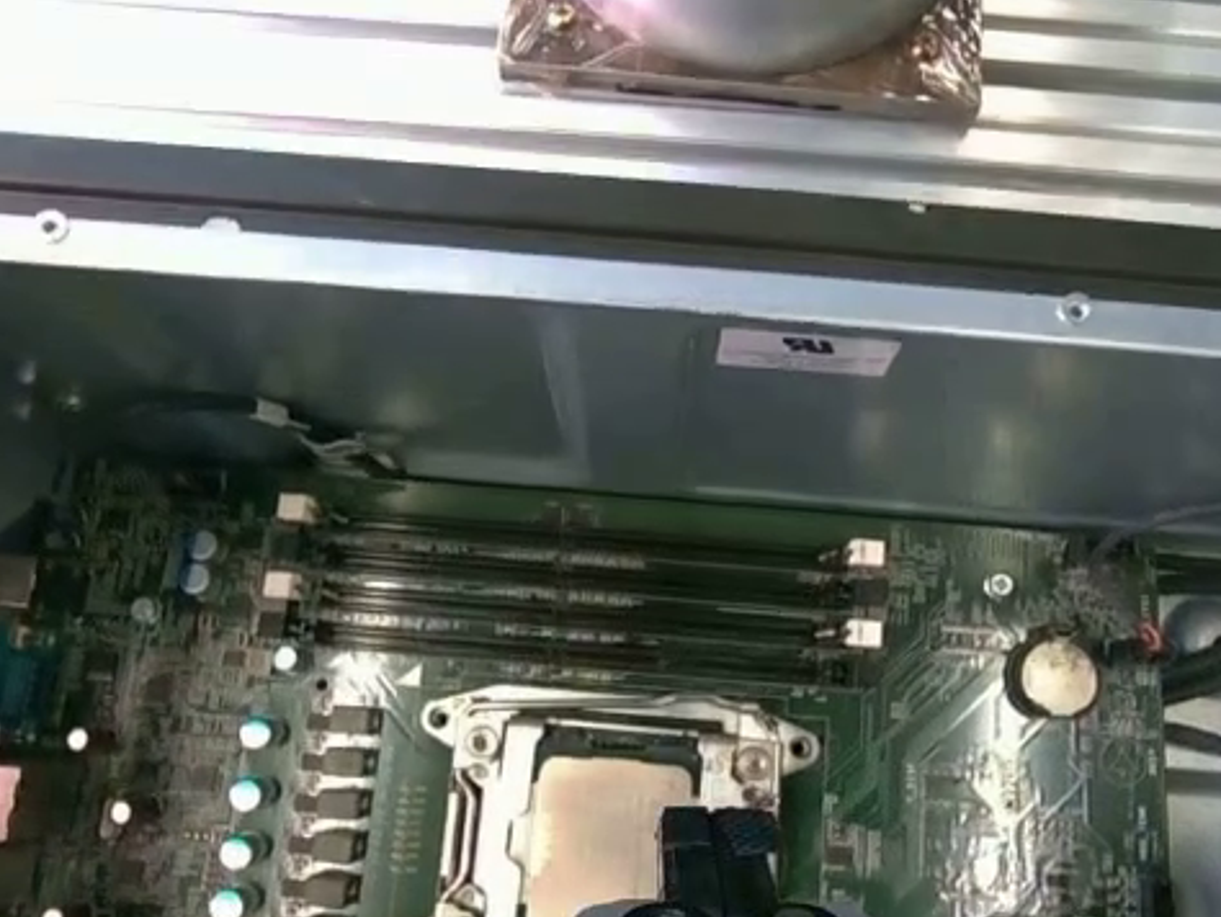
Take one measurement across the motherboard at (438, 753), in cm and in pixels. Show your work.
Actual size: about 28.9 cm
Edge pixels: (25, 769), (1160, 727)
Size in pixels = sqrt((1160 - 25)^2 + (769 - 727)^2) = 1136 px
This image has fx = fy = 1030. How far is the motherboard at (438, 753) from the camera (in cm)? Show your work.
Depth = focal length * actual size / size in pixels = 1030 * 28.9 / 1136 = 26.2 cm
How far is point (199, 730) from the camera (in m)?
0.267
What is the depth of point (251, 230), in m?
0.139
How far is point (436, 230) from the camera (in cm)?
13.9
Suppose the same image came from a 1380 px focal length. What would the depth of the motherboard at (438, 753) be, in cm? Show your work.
Depth = focal length * actual size / size in pixels = 1380 * 28.9 / 1136 = 35.1 cm
